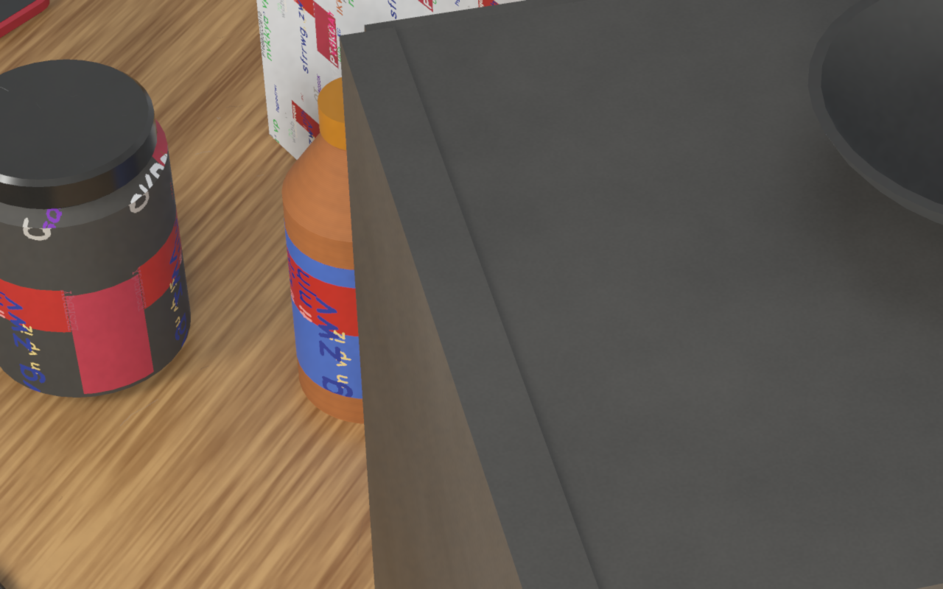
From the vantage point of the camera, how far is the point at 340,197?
0.826m

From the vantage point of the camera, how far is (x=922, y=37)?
1.759ft

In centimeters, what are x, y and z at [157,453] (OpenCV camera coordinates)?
(-12.8, 6.5, 88.7)

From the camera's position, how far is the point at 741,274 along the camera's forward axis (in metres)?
0.489

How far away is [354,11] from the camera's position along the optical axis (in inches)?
35.61

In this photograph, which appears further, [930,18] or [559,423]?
[930,18]

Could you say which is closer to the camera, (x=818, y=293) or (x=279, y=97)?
(x=818, y=293)

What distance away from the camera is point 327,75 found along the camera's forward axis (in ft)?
3.125

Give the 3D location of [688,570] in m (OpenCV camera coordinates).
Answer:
(0.043, 0.054, 0.428)

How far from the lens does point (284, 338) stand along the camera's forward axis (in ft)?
3.067

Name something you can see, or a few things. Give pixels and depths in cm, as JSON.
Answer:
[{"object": "jar", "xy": [86, 232], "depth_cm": 84.3}]

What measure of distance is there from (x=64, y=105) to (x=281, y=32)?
142mm

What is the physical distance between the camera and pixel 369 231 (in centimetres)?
56.2

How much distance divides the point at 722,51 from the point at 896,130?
5.3 centimetres

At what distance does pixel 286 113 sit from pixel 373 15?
0.414 feet

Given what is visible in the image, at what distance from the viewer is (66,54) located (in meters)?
1.081

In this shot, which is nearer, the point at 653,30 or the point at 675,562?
the point at 675,562

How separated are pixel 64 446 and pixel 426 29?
0.390m
